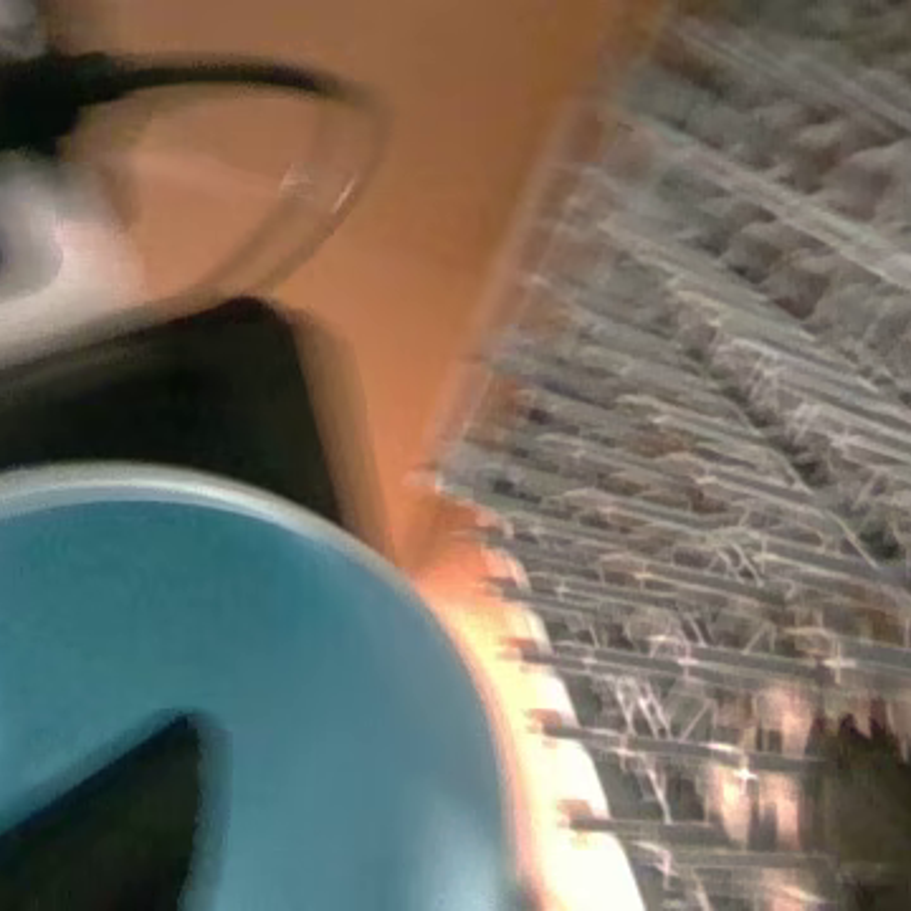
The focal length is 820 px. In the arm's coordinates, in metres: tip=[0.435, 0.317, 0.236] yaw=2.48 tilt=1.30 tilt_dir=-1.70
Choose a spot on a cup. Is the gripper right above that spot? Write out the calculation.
Cup: pixel (39, 684)
Going straight down, the gripper lands: right of the image
Offset right in the image ≈ -0.087 m
Offset up in the image ≈ 0.022 m
Image right, in the arm's axes = (cos(yaw), sin(yaw)) = (cos(2.48), sin(2.48)) = (-0.789, 0.614)
Image up, in the arm's axes = (-sin(yaw), cos(yaw)) = (-0.614, -0.789)
Move = offset right * image right + offset up * image up = -0.087 * (-0.789, 0.614) + 0.022 * (-0.614, -0.789) = (0.055, -0.071) m
New position = tip + move = (0.435, 0.317) + (0.055, -0.071) = (0.490, 0.246) m
Distance to move = sqrt(0.055^2 + (-0.071)^2) = 0.090 m
Lined up (within 0.02 m)? 0.090 >= 0.02, so no
